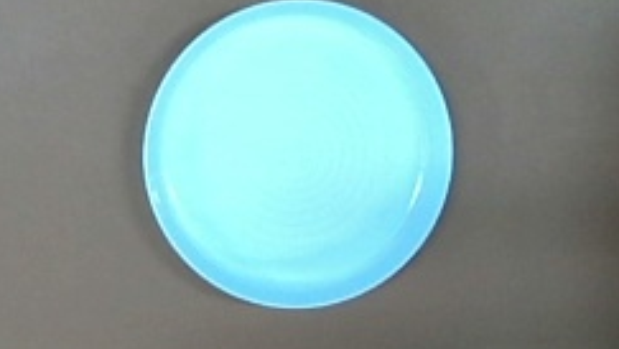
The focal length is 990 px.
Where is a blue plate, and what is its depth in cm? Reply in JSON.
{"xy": [296, 151], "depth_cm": 60.6}
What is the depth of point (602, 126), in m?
0.613
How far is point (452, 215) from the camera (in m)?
0.619
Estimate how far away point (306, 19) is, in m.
0.590
